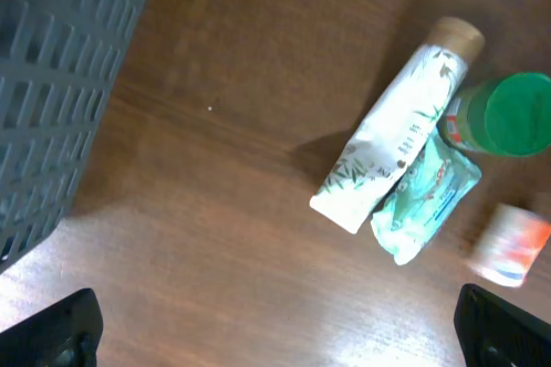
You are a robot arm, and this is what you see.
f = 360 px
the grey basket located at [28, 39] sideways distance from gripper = Left 12.5cm
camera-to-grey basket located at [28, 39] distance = 17.6cm
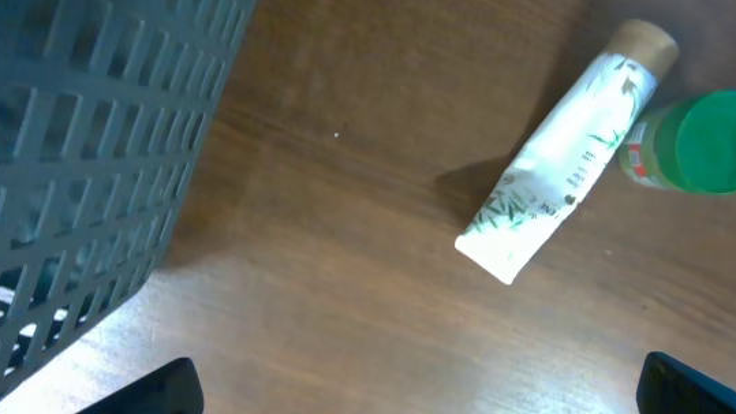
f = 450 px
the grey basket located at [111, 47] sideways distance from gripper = Left 12.5cm
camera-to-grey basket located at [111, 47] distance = 17.7cm
